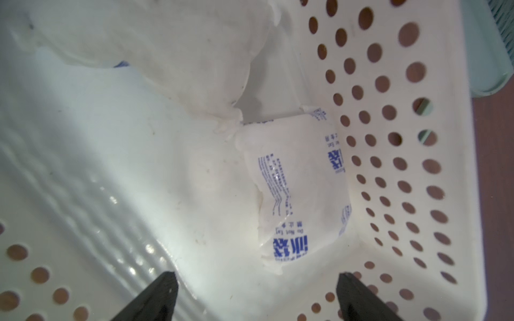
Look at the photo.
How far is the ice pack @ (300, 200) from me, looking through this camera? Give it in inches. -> 4.6in
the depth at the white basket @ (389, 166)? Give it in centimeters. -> 11.2cm
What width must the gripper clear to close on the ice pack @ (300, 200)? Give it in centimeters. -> 5.8cm
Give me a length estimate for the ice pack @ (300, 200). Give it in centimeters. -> 8.5cm
